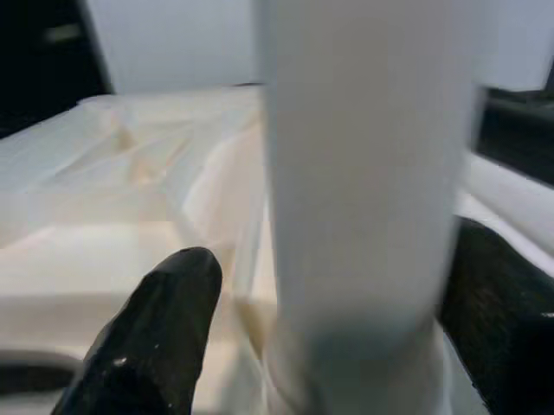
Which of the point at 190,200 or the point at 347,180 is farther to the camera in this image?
the point at 190,200

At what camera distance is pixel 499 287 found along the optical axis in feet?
0.21

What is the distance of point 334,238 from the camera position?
0.06 m

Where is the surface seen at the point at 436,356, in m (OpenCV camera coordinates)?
(0.036, 0.035, 0.079)

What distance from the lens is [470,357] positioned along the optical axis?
68 millimetres

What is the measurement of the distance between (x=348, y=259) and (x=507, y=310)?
0.095 feet

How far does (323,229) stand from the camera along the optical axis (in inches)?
2.41

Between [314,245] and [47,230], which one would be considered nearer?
[314,245]

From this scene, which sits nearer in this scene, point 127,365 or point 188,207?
point 127,365

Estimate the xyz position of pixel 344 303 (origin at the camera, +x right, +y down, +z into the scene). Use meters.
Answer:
(0.013, 0.019, 0.066)

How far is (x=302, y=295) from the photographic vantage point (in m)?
0.07

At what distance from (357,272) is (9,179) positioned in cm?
33.8

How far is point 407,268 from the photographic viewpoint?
0.06 metres

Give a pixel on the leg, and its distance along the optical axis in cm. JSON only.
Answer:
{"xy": [363, 174], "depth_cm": 5.6}

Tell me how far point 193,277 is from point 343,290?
0.112ft

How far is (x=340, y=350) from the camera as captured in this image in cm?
7.1

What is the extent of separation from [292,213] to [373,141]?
0.061ft

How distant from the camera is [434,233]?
2.49 inches
